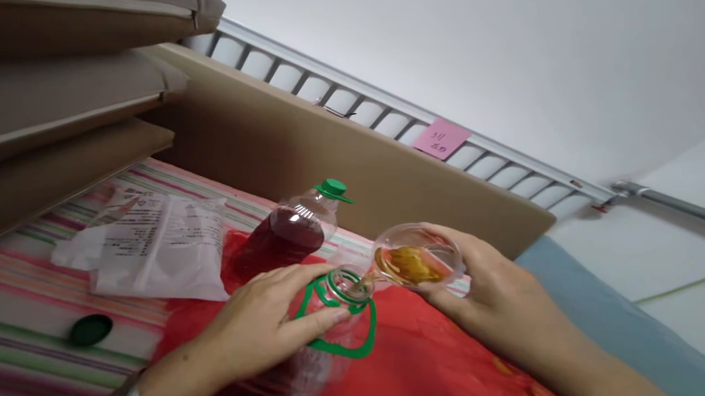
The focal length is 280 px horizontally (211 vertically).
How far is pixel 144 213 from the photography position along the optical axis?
455 millimetres

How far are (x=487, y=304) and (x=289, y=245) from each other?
0.332 m

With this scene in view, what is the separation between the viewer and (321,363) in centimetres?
25.2

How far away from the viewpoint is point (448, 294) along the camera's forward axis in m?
0.238

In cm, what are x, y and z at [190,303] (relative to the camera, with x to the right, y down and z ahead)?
(-24.3, 21.0, 40.4)

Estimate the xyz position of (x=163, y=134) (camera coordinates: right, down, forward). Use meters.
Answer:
(-0.435, -0.191, 0.566)

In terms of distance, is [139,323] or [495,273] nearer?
[495,273]

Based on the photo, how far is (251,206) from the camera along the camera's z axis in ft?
2.443

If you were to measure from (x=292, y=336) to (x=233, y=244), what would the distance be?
41.5 centimetres

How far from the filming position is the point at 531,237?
45.38 inches

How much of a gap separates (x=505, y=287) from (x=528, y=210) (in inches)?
38.47

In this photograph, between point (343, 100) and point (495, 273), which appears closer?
point (495, 273)

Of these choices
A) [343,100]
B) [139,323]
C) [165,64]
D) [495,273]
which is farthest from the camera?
[343,100]

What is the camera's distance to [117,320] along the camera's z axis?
330mm

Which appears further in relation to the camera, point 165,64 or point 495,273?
point 165,64

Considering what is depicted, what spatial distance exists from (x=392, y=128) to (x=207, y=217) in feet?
2.372

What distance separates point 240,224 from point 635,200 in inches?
58.08

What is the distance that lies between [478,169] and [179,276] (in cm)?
104.0

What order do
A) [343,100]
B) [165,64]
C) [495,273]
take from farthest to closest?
[343,100], [165,64], [495,273]

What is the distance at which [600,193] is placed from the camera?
1302mm

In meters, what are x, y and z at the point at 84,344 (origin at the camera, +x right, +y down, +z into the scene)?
(-0.309, 0.226, 0.294)

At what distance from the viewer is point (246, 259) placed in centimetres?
50.7

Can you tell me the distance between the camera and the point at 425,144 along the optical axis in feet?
3.284
